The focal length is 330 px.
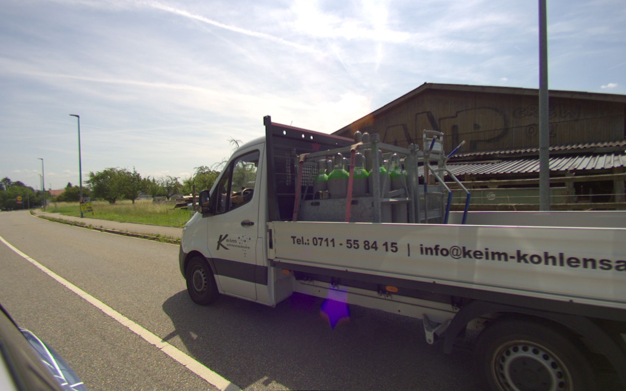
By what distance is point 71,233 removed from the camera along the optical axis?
1612 centimetres

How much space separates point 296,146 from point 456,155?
154 centimetres

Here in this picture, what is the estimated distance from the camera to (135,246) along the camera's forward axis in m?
10.9

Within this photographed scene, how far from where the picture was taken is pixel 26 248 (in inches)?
424

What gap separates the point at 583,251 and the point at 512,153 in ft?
4.03

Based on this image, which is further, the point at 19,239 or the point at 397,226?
the point at 19,239

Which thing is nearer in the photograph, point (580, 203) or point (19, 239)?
point (580, 203)

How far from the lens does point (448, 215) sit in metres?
2.56

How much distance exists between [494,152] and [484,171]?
25cm

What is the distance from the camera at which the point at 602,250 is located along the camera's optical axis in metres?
1.74

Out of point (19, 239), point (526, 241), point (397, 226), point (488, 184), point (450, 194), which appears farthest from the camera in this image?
point (19, 239)

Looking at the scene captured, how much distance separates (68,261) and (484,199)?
9507mm

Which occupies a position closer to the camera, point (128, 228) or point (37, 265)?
point (37, 265)

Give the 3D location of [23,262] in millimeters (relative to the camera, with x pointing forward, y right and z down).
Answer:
(8154, -7122, 1669)

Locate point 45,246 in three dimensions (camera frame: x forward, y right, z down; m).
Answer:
(11.26, -9.10, 1.76)

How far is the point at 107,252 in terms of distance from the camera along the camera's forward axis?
9.53 metres

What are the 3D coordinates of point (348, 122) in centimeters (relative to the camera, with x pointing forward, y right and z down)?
(310, 38, -67)

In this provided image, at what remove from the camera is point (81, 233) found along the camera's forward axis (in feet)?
52.2

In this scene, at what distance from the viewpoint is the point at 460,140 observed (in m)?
2.56

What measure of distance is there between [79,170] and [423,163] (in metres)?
30.4

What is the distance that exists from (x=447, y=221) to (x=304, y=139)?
5.17ft

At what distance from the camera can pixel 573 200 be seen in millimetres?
2671

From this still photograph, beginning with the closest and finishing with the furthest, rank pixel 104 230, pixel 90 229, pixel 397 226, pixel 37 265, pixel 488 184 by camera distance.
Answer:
pixel 488 184
pixel 397 226
pixel 37 265
pixel 104 230
pixel 90 229
